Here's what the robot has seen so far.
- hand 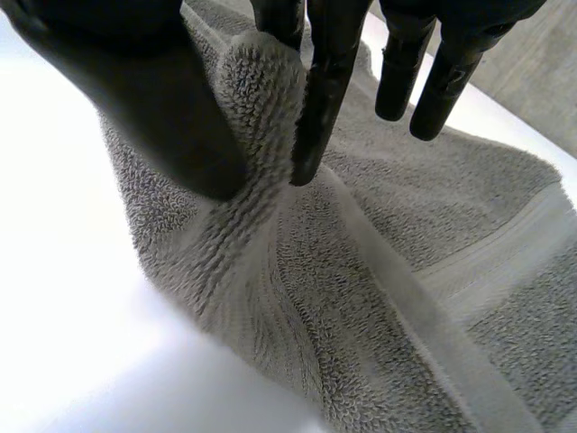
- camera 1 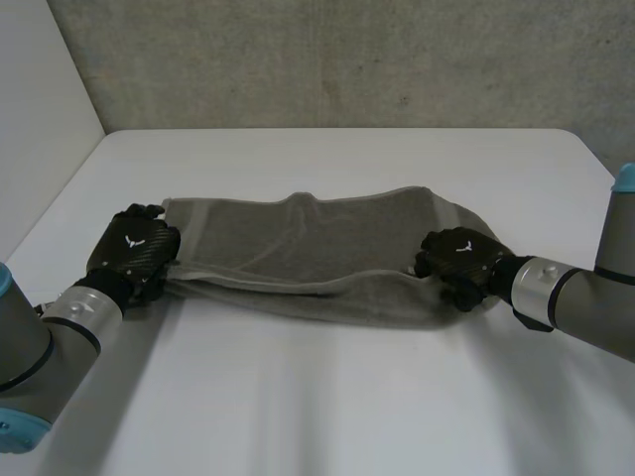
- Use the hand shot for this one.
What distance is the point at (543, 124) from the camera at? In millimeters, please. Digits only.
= 542
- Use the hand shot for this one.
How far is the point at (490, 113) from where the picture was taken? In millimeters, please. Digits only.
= 527
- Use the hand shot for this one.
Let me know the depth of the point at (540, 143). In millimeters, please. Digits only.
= 511
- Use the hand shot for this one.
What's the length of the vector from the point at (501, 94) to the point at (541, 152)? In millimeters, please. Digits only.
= 145
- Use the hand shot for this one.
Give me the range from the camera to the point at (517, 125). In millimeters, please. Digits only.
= 531
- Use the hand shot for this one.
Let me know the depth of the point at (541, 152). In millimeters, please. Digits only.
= 488
